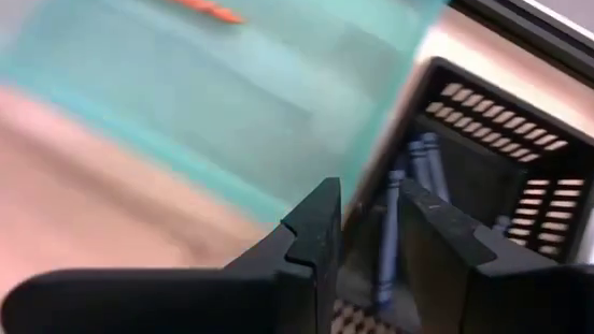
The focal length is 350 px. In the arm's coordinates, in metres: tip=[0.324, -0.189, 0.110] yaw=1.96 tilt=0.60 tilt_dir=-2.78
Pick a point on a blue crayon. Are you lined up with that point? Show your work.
Blue crayon: at (384, 242)
Going straight down, the gripper lands at: (361, 206)
Offset right in the picture ≈ 0.018 m
Offset up in the picture ≈ -0.019 m
Picture right, in the arm's axes = (cos(yaw), sin(yaw)) = (cos(1.96), sin(1.96)) = (-0.379, 0.925)
Picture up, in the arm's axes = (-sin(yaw), cos(yaw)) = (-0.925, -0.379)
Move = offset right × picture right + offset up × picture up = 0.018 × (-0.379, 0.925) + (-0.019) × (-0.925, -0.379) = (0.011, 0.024) m
Goal = tip + move = (0.324, -0.189) + (0.011, 0.024) = (0.335, -0.165) m
Length of the move = √(0.011² + 0.024²) = 0.026 m
Lined up (within 0.02 m)? 0.026 ≥ 0.02, so no
